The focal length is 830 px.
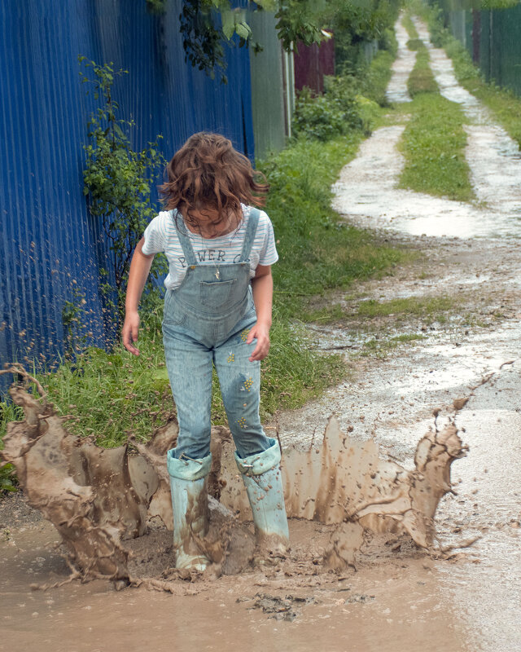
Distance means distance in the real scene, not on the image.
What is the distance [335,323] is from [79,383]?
279 cm

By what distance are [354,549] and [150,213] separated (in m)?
3.33

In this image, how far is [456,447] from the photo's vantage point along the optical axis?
10.2 ft

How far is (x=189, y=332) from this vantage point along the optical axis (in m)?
2.95

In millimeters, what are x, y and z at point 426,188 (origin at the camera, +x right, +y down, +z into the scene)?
(2698, -2223, 13375)

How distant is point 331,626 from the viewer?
8.33 feet

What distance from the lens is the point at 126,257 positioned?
5754 millimetres

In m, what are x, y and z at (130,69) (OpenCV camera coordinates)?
(-1.00, -1.98, 6.39)

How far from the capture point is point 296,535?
11.3 feet

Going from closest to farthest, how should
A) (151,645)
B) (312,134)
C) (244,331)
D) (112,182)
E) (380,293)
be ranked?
(151,645) → (244,331) → (112,182) → (380,293) → (312,134)

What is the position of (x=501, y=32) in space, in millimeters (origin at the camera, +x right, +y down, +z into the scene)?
(7883, -9617, 27047)

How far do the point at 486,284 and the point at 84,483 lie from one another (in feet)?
17.0

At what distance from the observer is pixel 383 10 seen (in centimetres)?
300

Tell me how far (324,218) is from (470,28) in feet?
101

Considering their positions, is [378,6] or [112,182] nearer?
[378,6]

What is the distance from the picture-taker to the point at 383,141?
19391mm

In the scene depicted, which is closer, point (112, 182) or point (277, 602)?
point (277, 602)

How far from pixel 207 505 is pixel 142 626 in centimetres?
59

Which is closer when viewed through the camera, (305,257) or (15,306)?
(15,306)

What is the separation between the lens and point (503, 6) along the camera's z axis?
8.53 feet

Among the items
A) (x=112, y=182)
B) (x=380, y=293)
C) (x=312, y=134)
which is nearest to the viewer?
(x=112, y=182)

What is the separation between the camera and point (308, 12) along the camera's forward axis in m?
3.98

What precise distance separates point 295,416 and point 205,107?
5.37 m
